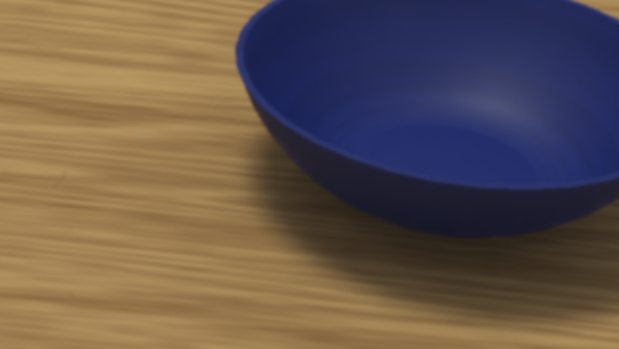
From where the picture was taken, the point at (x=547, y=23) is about 63 cm away.
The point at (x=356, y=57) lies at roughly 63 cm from the camera.
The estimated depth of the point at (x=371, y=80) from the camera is 63 cm.
